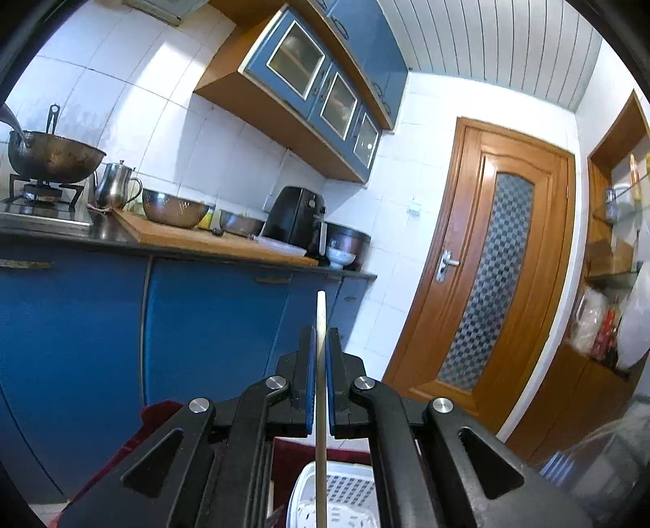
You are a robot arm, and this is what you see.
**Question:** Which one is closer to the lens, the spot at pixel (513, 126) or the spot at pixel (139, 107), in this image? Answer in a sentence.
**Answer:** The closer one is the spot at pixel (139, 107).

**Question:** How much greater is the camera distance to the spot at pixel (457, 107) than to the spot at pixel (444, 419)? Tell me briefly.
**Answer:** About 119.4 centimeters further away.

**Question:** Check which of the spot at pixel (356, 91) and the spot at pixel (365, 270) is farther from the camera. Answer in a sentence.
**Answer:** My answer is the spot at pixel (365, 270).

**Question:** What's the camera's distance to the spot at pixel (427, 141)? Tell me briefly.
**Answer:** Approximately 136.0 centimeters.

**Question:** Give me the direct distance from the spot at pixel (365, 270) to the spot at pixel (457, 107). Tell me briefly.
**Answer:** Looks like 131.9 centimeters.

